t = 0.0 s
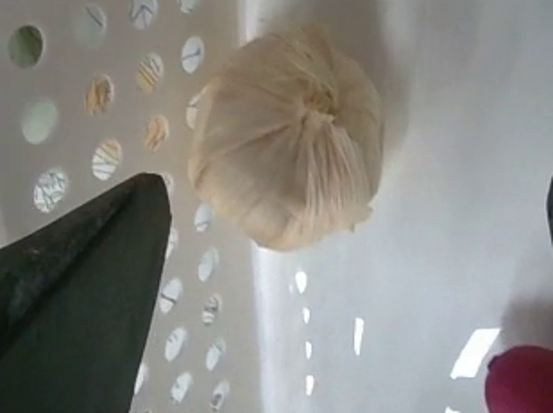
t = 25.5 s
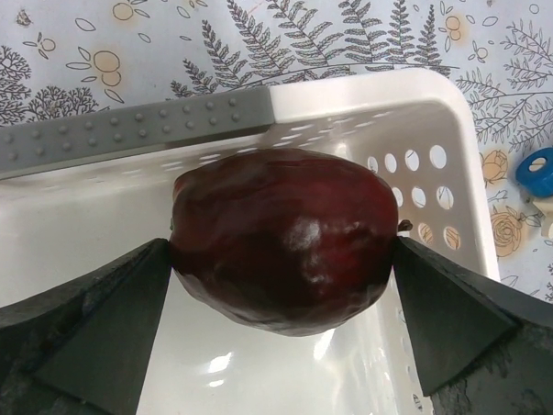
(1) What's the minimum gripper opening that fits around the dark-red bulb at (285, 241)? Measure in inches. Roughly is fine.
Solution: 3 inches
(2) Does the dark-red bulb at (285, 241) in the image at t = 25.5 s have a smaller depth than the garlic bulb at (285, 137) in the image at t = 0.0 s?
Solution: Yes
